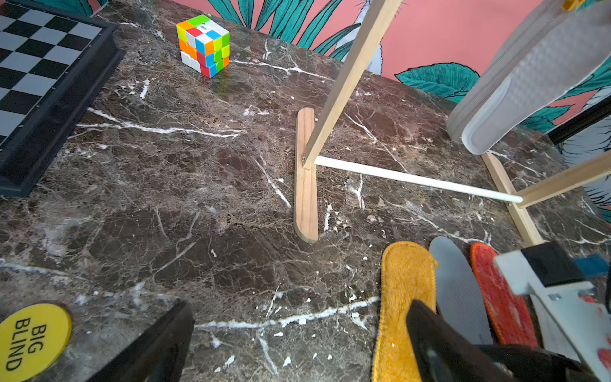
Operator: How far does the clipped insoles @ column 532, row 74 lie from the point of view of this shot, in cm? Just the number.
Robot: 31.4
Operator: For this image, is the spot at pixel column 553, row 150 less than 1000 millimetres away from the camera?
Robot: Yes.
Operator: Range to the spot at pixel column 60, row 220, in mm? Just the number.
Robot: 210
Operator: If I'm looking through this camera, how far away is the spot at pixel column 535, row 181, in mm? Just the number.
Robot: 524
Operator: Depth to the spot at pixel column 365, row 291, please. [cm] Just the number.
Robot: 27.5
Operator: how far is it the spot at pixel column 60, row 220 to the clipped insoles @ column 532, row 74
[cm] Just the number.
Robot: 59.4
